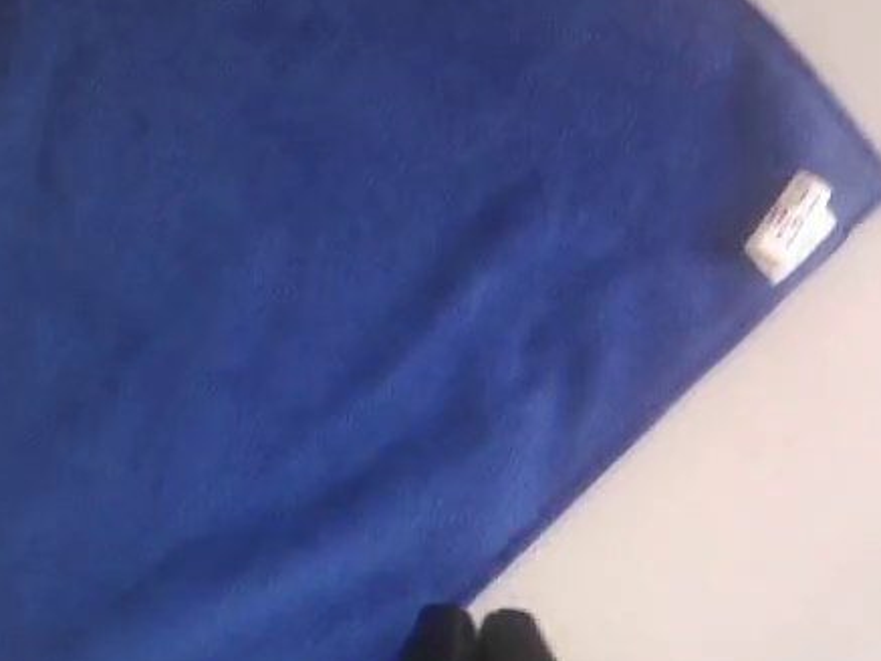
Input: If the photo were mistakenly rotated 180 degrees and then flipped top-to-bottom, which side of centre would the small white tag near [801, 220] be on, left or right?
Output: left
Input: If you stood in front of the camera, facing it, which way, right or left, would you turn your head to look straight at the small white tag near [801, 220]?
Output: left
